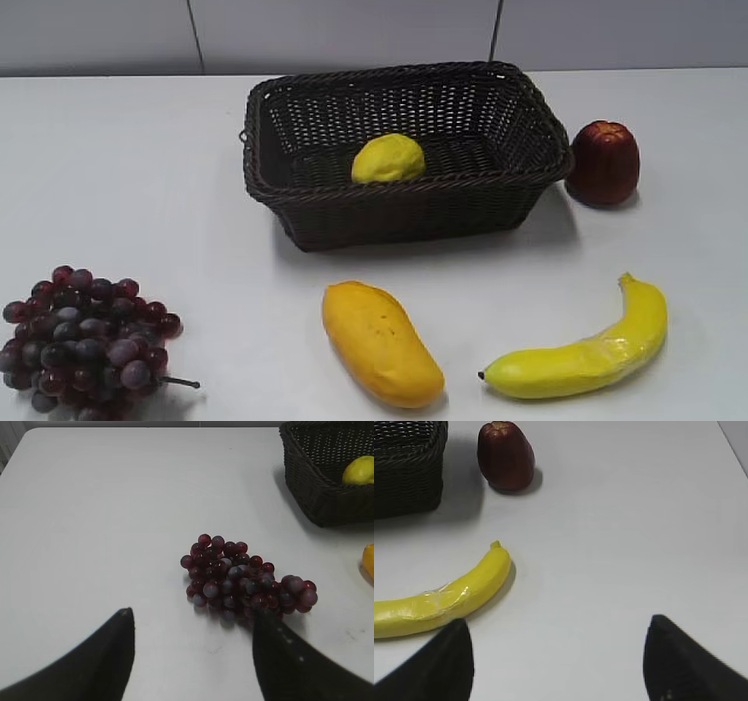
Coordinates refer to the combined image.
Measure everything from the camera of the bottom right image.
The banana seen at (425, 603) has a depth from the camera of 374 millimeters.
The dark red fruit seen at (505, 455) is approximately 75 millimeters in width.
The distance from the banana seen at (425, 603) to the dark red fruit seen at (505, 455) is 219 millimeters.
